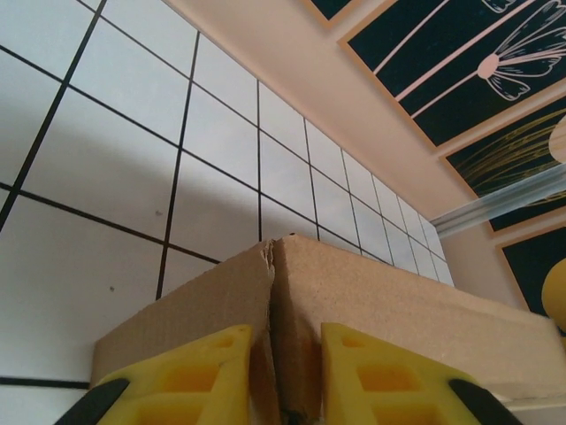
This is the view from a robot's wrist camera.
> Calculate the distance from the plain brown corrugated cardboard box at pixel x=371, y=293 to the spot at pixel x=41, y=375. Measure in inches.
Approximately 6.8 inches.
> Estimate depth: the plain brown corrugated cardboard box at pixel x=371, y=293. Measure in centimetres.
Approximately 12.3 centimetres.
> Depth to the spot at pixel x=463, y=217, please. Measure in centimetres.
Approximately 86.8 centimetres.
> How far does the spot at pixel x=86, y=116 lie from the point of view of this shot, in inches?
Approximately 10.3 inches.
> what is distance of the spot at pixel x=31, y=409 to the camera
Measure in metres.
Approximately 0.169 metres.
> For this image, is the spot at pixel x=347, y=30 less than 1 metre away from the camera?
Yes.
